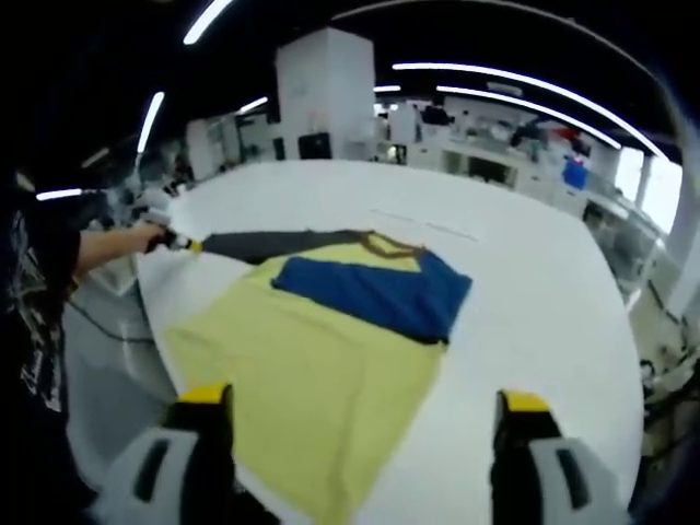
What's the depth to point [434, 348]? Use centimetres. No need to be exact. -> 26 centimetres
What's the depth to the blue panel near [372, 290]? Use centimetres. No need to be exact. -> 35 centimetres
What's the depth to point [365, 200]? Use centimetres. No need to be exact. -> 66 centimetres
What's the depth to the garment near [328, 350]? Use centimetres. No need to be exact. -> 27 centimetres
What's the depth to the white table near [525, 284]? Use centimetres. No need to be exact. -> 34 centimetres
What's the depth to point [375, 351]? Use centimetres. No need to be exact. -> 27 centimetres
